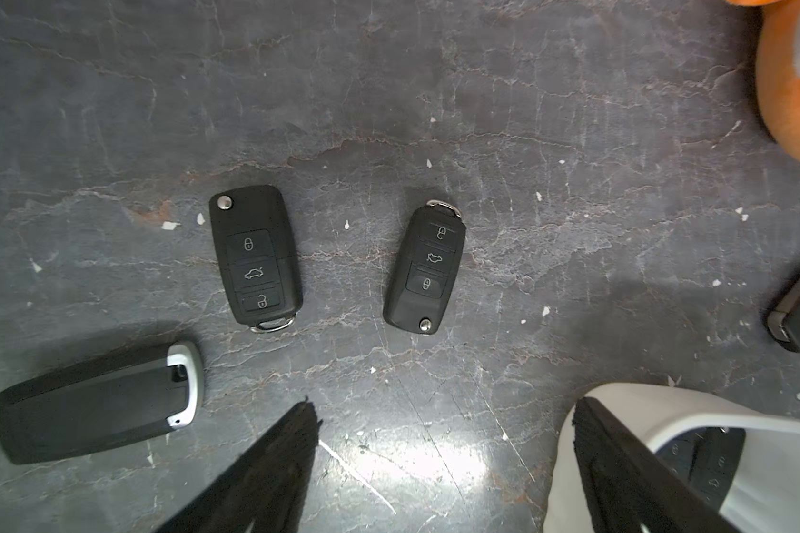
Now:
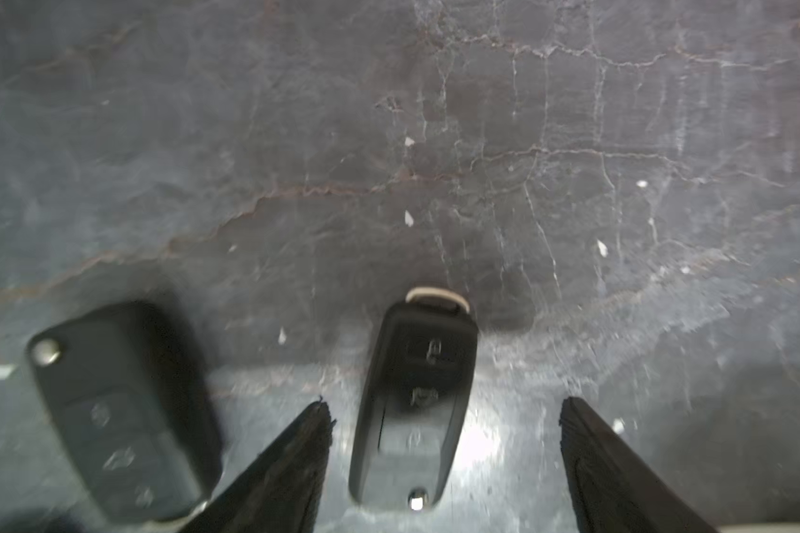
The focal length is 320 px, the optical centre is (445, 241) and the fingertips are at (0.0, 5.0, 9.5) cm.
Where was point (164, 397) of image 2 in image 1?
[283, 241]
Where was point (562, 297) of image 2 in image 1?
[515, 222]
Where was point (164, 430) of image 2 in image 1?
[282, 260]
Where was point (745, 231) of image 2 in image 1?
[620, 197]
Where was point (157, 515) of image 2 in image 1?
[267, 316]
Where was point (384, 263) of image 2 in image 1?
[412, 188]
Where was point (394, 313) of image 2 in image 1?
[420, 210]
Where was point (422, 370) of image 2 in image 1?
[434, 243]
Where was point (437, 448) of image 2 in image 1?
[438, 293]
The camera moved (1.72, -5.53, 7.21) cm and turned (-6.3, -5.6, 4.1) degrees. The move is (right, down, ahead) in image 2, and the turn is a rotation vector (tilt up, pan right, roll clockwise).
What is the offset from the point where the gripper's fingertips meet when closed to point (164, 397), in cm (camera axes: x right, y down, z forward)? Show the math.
Same point in image 1: (283, 241)
Lens distortion: small
Corrected for the turn = (283, 241) rotated by (6.3, 5.6, -4.1) degrees = (319, 217)
Parallax in y = 217 − 397 = -180 px
Pixels from centre = 217 − 241 = -24 px
Depth = (focal length × move down − pixels from centre × move ahead) ÷ parallax = (320 × (-5.53) − (-24) × 7.21) ÷ (-180) = (-1769.6 − (-173.04)) ÷ (-180) = -1596.56 ÷ (-180) = 8.9 cm
Right of the camera ≈ -7.8 cm
Down from the camera ≈ 4.1 cm
Offset = (right, down, depth) − fingertips = (-7.8, 4.1, 8.9) − (0.0, 5.0, 9.5) = (-7.8, -0.9, -0.6) cm
Between the fingers? no
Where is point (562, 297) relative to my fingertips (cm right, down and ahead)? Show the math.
Same point in image 1: (515, 222)
Lens distortion: small
Corrected for the turn = (515, 222) rotated by (6.3, 5.6, -4.1) degrees = (547, 179)
Parallax in y = 179 − 297 = -118 px
Pixels from centre = 179 − 241 = -62 px
Depth = (focal length × move down − pixels from centre × move ahead) ÷ parallax = (320 × (-5.53) − (-62) × 7.21) ÷ (-118) = (-1769.6 − (-447.02)) ÷ (-118) = -1322.58 ÷ (-118) = 11.2 cm
Right of the camera ≈ 4.1 cm
Down from the camera ≈ 1.8 cm
Offset = (right, down, depth) − fingertips = (4.1, 1.8, 11.2) − (0.0, 5.0, 9.5) = (4.1, -3.2, 1.7) cm
Between the fingers? no
